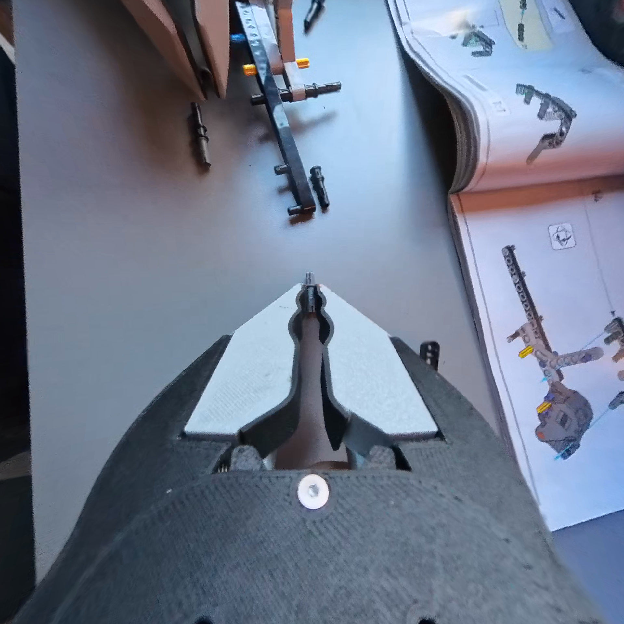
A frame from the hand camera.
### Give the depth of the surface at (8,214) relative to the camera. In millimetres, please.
About 179 mm.

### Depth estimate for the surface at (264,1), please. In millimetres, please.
About 154 mm.

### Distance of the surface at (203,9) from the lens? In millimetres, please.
About 114 mm.

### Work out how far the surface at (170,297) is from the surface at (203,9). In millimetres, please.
About 133 mm.

